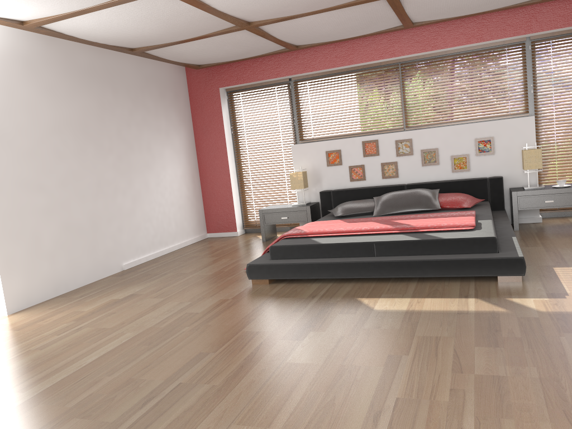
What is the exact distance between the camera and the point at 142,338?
324 cm

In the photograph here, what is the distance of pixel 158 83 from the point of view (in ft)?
21.1

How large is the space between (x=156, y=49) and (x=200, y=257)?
93.9 inches

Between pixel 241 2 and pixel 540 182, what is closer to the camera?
pixel 241 2

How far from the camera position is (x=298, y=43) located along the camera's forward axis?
5898mm

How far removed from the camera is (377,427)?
1.92 m

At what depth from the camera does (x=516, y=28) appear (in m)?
5.52

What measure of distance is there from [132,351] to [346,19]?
368 centimetres

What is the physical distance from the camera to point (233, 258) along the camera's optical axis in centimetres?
553

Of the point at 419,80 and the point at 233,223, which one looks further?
the point at 233,223

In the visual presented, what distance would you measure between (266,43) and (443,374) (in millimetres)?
4399

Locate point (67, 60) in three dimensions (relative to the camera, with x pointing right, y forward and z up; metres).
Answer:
(-2.20, 4.99, 1.55)

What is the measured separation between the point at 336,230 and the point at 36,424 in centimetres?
287

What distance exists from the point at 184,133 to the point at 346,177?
7.74 ft

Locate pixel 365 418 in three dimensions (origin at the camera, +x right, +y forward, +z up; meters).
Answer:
(0.32, 2.00, -0.82)

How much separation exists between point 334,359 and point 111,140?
13.1 ft

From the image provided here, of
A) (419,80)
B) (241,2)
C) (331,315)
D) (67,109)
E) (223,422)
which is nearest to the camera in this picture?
(223,422)

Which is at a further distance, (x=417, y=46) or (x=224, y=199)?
(x=224, y=199)

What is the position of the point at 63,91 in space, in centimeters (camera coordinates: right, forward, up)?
(-221, 492, 122)

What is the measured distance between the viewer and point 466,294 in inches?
134

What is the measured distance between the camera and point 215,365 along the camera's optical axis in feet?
8.82

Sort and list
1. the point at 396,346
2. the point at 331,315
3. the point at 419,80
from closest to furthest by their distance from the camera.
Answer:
1. the point at 396,346
2. the point at 331,315
3. the point at 419,80

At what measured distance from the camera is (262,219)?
638cm
